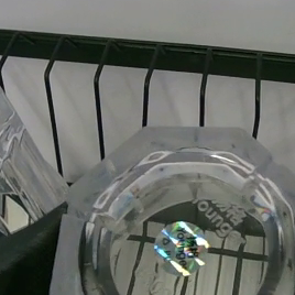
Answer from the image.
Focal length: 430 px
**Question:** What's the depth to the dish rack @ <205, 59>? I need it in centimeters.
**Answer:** Roughly 19.4 centimeters

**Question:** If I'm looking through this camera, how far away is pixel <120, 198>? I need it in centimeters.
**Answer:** Roughly 11.2 centimeters

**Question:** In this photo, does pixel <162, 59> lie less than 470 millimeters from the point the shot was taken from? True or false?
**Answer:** True

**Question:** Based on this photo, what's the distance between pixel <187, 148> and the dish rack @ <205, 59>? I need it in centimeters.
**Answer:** Roughly 9.0 centimeters

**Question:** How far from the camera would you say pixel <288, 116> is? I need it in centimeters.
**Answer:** Roughly 24.7 centimeters

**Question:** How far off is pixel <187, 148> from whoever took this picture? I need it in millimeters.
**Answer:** Roughly 115 millimeters

